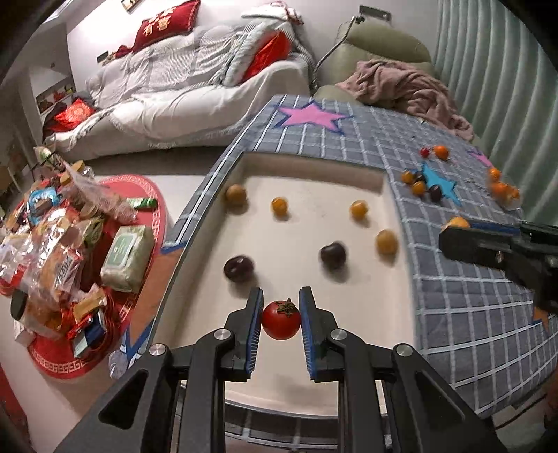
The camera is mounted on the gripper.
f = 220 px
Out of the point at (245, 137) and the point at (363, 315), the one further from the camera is the point at (245, 137).
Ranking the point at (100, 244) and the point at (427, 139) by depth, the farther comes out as the point at (427, 139).
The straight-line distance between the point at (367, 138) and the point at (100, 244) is 65.9 centimetres.
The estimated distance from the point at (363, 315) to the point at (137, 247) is 44.3 centimetres.
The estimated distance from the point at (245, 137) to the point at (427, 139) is 47.6 centimetres.
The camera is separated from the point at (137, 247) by 38.9 centimetres.
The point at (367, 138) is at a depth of 39.6 centimetres.
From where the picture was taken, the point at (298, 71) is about 72.7 centimetres away.
